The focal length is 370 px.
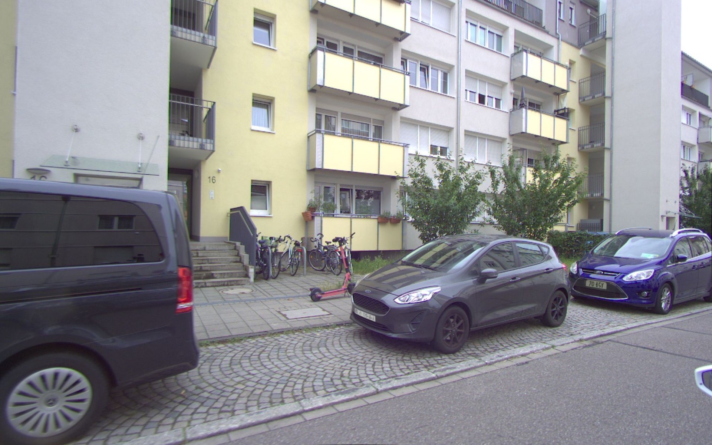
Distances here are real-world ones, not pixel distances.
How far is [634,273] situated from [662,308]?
95 centimetres

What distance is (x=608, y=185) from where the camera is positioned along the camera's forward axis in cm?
2022

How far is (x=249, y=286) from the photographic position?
8059mm

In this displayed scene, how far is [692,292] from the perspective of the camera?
9192 mm

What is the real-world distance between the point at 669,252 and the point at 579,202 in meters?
16.1

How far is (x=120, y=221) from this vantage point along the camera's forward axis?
282 cm

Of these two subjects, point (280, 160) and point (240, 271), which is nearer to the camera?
point (240, 271)

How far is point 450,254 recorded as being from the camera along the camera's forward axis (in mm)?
6729

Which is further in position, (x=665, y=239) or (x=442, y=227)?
(x=442, y=227)

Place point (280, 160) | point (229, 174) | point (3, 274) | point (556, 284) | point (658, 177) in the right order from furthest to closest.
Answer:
point (658, 177) > point (280, 160) > point (229, 174) > point (556, 284) > point (3, 274)

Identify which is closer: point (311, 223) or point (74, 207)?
point (74, 207)

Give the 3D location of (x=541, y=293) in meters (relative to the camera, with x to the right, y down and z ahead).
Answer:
(2.94, 1.05, 5.86)

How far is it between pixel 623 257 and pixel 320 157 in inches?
351

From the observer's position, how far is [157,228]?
2.95 m

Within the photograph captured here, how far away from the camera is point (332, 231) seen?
12844 mm

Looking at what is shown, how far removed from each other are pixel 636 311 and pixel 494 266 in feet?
11.7

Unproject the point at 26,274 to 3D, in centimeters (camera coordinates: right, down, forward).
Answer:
(-226, 32, 248)

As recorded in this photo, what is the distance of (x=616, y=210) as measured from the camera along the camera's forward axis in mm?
19567

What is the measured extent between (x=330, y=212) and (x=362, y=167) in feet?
6.74

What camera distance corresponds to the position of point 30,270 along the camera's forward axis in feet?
8.24

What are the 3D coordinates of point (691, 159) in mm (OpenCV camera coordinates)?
(28121, -5375, 30907)

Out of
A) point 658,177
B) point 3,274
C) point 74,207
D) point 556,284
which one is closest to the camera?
point 3,274

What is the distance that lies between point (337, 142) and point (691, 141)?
113 ft
